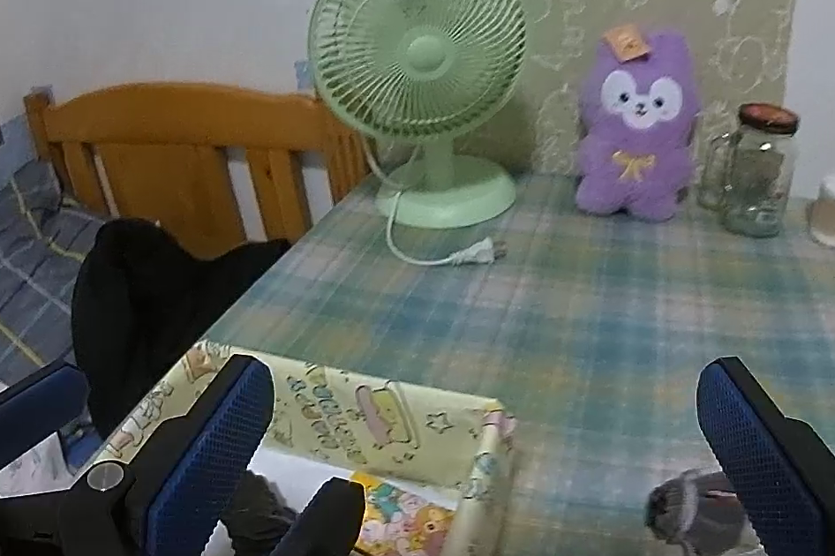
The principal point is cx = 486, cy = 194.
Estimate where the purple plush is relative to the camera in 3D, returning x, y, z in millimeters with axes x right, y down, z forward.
(170, -113, 577)

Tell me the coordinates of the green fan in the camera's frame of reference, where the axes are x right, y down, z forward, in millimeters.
(-60, -153, 470)

